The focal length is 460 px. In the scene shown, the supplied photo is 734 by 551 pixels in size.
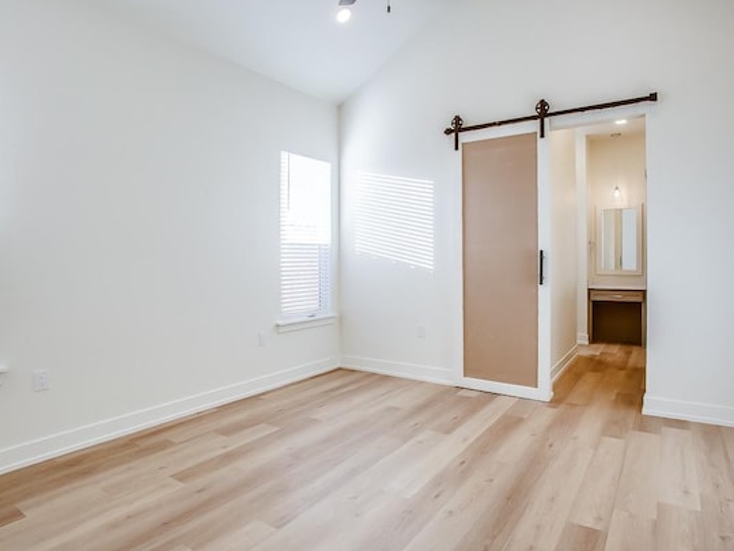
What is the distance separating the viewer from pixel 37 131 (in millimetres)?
2763

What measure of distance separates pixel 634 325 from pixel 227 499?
5936mm

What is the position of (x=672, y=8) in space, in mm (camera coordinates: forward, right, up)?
(3229, 2196, 1914)

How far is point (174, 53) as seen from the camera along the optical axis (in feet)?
11.4

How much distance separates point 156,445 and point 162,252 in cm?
133

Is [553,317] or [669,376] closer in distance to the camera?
[669,376]

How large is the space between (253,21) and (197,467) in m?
3.21

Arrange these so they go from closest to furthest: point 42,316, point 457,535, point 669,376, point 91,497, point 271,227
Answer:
point 457,535
point 91,497
point 42,316
point 669,376
point 271,227

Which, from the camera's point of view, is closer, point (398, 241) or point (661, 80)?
point (661, 80)

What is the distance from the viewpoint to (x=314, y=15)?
12.4 feet

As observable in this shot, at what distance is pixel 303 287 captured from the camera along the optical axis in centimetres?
463

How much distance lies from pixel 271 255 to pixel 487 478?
2702 millimetres

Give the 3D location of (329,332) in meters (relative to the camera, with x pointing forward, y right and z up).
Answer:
(4.95, -0.40, -0.62)

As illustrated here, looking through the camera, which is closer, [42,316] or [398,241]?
[42,316]

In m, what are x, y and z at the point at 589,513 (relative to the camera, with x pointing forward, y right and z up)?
(2.07, 1.03, -1.10)

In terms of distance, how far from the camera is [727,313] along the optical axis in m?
3.10

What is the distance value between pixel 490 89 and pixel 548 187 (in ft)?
3.47

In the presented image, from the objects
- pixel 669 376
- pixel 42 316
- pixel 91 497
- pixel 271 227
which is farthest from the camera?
pixel 271 227

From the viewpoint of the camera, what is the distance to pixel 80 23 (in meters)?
2.94

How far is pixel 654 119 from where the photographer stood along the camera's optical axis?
330 centimetres

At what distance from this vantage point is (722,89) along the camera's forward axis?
3074mm

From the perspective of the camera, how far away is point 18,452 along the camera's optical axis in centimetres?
269

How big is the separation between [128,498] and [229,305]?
5.86ft
